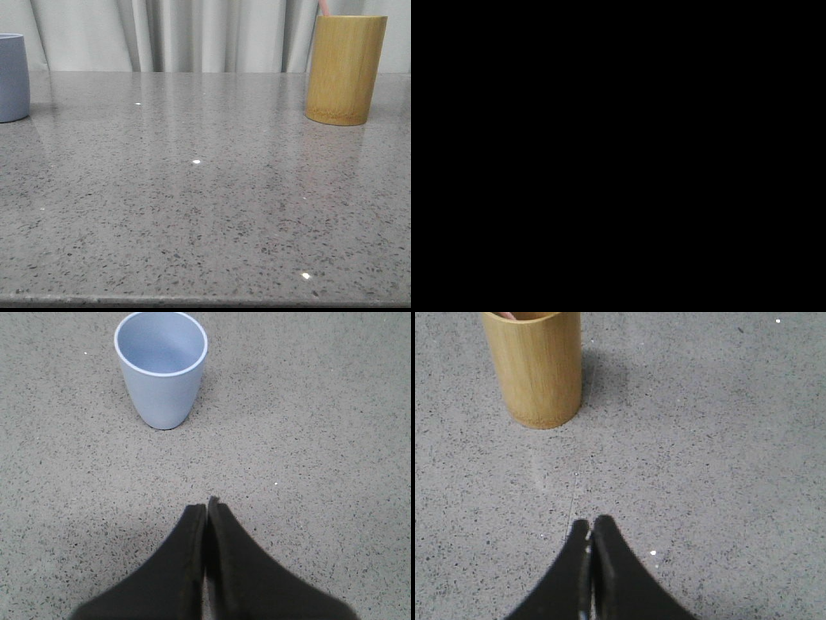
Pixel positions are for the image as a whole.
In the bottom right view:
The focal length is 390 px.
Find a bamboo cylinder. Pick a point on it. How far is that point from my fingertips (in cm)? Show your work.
Where the fingertips would meet: at (601, 548), depth ≈ 11.7 cm
Bamboo cylinder: at (534, 347), depth ≈ 30.0 cm
Ahead = object depth − fingertip depth = 30.0 − 11.7 = 18.3 cm
Right of the fingertips ≈ -4.6 cm
Down from the fingertips ≈ -10.4 cm
Straight-line distance = √(ahead² + right² + down²) = √(18.3² + (-4.6)² + (-10.4)²) = 21.5 cm
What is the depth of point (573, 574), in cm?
8.2
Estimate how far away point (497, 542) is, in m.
0.319
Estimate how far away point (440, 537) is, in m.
0.320
